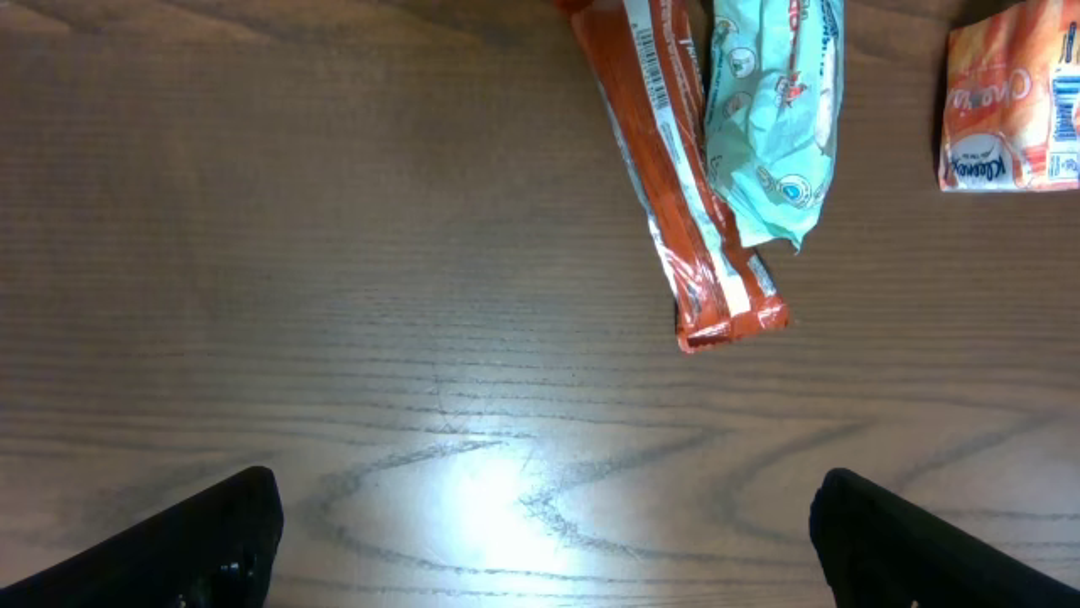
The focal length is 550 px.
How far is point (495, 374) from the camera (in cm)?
26.2
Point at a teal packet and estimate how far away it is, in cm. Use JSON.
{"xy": [778, 36], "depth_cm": 20.5}
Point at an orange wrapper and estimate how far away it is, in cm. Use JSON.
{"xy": [1009, 149], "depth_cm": 23.3}
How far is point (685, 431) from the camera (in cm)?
28.0
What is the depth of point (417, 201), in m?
0.24
